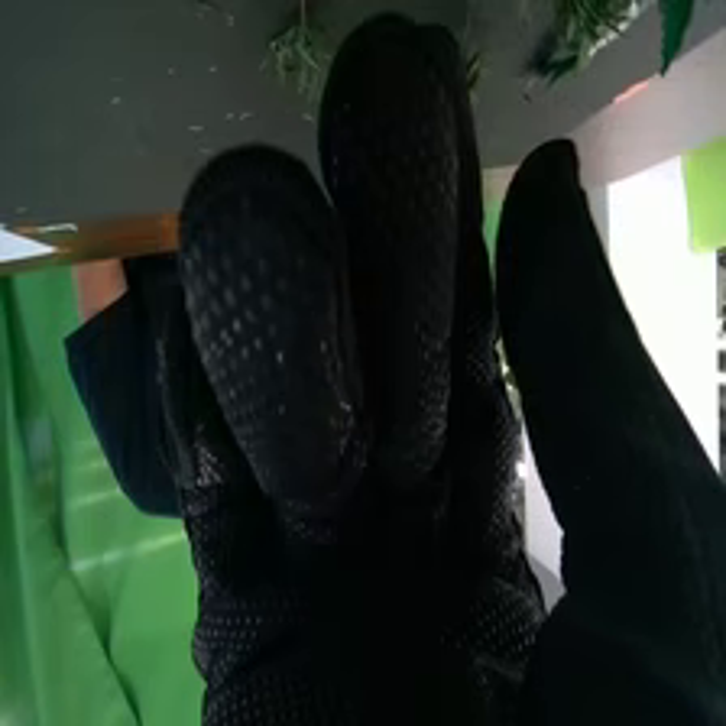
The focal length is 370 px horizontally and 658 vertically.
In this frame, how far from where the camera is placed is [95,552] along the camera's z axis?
3.872 ft

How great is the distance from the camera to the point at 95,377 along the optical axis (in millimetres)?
655

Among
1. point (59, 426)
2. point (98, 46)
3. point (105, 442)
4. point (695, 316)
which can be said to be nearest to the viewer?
point (98, 46)

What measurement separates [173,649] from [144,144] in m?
1.364

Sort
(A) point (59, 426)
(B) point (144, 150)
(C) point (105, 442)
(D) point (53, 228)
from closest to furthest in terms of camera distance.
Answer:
(B) point (144, 150) < (D) point (53, 228) < (C) point (105, 442) < (A) point (59, 426)

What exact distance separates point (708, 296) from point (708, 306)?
3.5 cm

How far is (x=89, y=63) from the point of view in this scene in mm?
133

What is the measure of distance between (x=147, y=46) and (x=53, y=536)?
4.594 ft

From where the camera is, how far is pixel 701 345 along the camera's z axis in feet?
7.633

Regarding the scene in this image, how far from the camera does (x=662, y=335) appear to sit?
2.282 meters

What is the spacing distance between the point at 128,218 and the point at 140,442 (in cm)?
50.1

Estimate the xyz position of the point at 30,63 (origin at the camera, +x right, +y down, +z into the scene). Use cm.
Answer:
(-11.8, -5.9, 12.8)

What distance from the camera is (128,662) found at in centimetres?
122.3

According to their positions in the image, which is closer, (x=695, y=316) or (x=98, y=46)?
(x=98, y=46)

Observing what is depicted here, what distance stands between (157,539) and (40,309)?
0.532 m

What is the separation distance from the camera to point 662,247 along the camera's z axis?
2.237 metres

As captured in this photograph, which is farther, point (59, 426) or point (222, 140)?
point (59, 426)

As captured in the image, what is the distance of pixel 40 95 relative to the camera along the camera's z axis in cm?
14.3

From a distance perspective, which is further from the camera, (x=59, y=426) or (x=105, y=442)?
(x=59, y=426)

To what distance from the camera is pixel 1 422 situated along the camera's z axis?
1.069 m

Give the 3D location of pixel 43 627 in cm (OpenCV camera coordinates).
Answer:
(-101.1, 47.0, 113.8)

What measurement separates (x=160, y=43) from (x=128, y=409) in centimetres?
67.3

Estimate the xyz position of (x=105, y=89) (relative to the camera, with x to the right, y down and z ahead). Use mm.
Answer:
(-106, -62, 147)
